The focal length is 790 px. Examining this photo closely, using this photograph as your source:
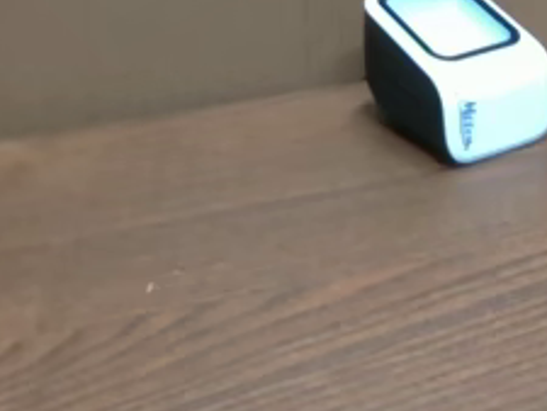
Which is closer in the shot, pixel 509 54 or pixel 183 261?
pixel 183 261

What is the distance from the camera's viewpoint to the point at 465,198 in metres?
0.480

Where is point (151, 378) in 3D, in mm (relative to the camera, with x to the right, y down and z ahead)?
(-57, 80, 366)

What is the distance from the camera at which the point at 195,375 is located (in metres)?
0.366

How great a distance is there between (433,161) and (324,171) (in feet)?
0.237

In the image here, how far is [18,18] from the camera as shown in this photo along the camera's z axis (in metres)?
0.590

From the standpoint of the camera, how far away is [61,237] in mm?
481

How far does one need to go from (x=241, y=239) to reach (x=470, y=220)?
0.133 m

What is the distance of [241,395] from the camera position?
352 millimetres

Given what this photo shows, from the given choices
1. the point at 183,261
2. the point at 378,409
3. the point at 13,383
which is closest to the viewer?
the point at 378,409

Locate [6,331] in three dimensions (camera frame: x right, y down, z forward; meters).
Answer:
(-0.138, 0.065, 0.407)

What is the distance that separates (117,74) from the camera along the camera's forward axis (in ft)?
2.044

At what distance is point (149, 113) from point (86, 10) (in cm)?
9.3

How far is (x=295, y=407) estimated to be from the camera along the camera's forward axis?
13.52 inches

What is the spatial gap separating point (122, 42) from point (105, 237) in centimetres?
20.0

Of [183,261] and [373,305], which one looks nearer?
[373,305]

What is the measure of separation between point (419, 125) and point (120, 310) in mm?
237

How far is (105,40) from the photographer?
1.999 feet

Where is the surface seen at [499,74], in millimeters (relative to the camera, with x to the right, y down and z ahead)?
(143, -83, 500)

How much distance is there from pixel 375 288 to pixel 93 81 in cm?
32.0

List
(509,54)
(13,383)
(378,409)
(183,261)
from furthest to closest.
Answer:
(509,54) → (183,261) → (13,383) → (378,409)

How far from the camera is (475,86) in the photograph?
1.619 ft

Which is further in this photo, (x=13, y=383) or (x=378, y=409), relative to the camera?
(x=13, y=383)
